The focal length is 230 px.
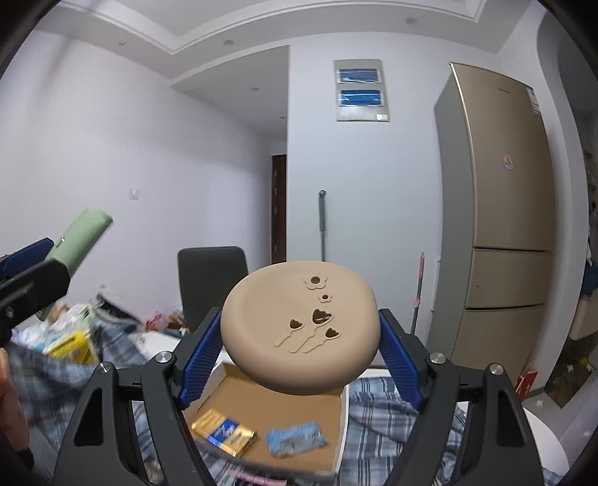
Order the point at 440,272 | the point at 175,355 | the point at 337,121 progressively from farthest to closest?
the point at 337,121 > the point at 440,272 > the point at 175,355

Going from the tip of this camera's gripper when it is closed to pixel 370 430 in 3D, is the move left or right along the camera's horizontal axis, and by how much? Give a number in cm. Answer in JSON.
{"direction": "right", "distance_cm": 11.4}

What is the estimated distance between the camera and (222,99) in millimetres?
2195

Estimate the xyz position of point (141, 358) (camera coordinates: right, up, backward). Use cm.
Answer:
(-30.5, -21.2, -33.4)

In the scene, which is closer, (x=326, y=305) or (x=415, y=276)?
(x=326, y=305)

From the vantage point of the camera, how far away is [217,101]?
7.245 feet

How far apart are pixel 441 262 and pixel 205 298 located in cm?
131.5

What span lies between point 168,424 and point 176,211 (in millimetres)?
2358

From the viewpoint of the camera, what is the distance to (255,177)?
11.886 feet

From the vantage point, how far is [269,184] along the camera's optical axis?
4.195 meters

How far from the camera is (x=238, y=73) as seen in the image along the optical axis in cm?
166.5

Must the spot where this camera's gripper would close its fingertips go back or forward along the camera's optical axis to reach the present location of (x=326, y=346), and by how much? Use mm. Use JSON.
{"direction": "back", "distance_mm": 42}

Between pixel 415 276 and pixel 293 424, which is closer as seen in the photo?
pixel 293 424

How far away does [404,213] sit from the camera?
1.217 m

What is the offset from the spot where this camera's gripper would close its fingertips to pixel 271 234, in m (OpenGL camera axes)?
(-0.490, 0.331, -4.212)

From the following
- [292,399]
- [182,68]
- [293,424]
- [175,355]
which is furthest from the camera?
[182,68]

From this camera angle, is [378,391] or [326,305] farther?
[378,391]

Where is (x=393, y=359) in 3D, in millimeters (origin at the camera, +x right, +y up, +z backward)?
(40, -46, -83)

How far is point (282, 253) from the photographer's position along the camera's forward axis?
4304 mm

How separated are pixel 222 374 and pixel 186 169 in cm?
227.5

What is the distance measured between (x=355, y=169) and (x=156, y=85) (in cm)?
199.2

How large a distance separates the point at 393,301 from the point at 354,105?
1.237m

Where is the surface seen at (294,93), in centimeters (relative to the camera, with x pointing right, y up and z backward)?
(-2.0, 105.3, -129.3)

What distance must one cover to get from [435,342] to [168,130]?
2741 millimetres

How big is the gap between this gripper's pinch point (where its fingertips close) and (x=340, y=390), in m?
0.310

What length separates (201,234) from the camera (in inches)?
97.07

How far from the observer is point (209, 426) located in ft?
0.813
